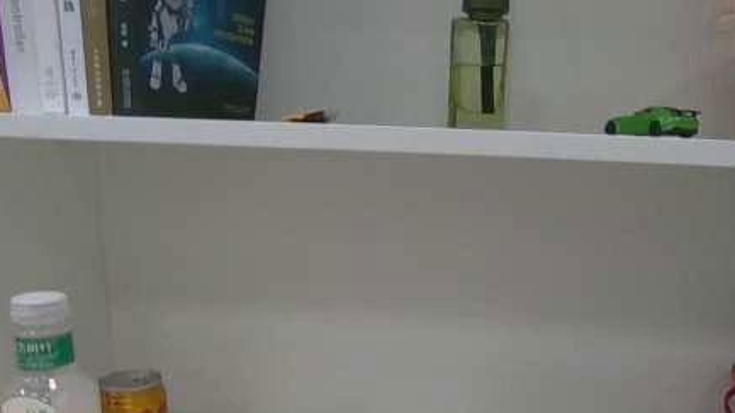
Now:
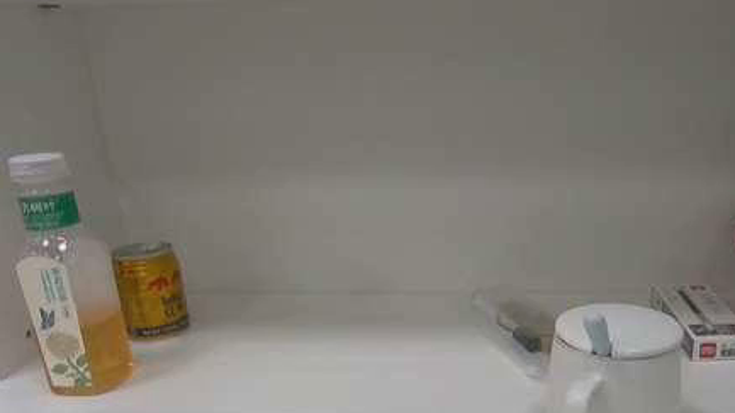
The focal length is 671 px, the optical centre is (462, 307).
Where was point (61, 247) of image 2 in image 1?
[52, 387]
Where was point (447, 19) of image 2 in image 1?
[453, 176]
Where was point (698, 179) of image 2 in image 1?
[687, 341]
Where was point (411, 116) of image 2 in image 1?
[411, 262]
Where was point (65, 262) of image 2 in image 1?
[53, 403]
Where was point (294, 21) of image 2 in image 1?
[305, 165]
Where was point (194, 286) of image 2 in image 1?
[178, 410]
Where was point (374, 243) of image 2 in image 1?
[364, 380]
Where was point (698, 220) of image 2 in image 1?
[686, 379]
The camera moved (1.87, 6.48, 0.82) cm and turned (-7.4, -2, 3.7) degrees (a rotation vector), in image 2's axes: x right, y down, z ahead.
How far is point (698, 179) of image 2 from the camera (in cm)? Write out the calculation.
Same point in image 1: (687, 341)
Lens distortion: small
Corrected for the turn = (687, 341) rotated by (7.4, 2, -3.7) degrees = (713, 239)
Disparity in y = 239 - 179 = 60 px
Pixels from centre = 239 - 307 = -68 px
Depth = (focal length · move down - pixels from centre · move ahead) / disparity = (671 · 6.48 - (-68) · 0.82) / 60 = (4348.08 - (-55.76)) / 60 = 4403.84 / 60 = 73.4 cm
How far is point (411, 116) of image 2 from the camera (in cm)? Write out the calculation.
Same point in image 1: (411, 262)
Lens distortion: small
Corrected for the turn = (411, 262) rotated by (7.4, 2, -3.7) degrees = (428, 177)
Disparity in y = 177 - 116 = 61 px
Pixels from centre = 177 - 307 = -130 px
Depth = (focal length · move down - pixels from centre · move ahead) / disparity = (671 · 6.48 - (-130) · 0.82) / 61 = (4348.08 - (-106.6)) / 61 = 4454.68 / 61 = 73.0 cm
